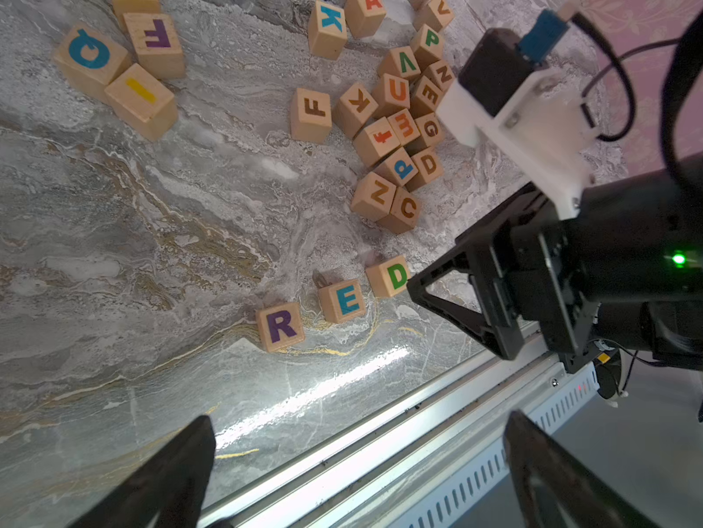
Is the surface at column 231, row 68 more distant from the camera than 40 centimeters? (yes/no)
no
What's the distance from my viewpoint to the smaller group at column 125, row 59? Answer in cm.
20.5 centimeters
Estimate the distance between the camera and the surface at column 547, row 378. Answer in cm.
38.0 centimeters
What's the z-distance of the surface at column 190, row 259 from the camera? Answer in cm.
23.3 centimeters
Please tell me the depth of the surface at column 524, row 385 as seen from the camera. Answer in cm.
36.4 centimeters
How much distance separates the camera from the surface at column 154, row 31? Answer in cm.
21.4 centimeters
